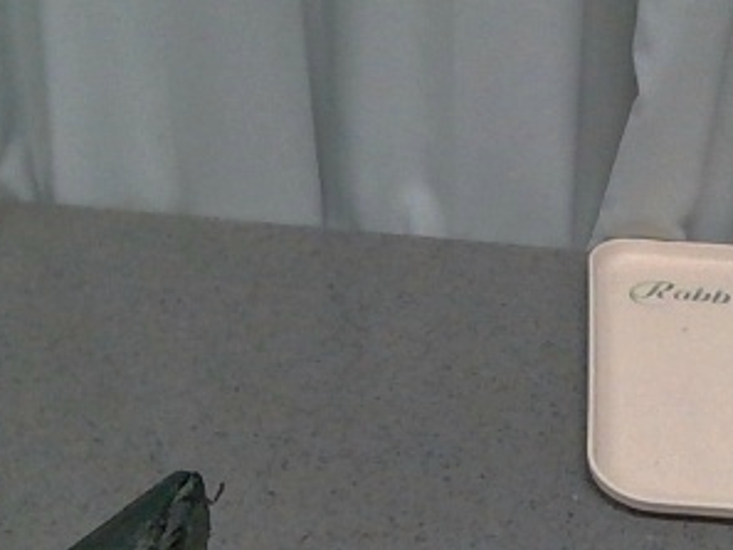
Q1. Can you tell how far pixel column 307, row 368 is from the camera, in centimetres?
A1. 58.2

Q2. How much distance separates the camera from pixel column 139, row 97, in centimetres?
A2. 70.9

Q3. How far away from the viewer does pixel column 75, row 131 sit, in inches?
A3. 28.8

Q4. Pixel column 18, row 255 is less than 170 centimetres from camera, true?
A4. Yes

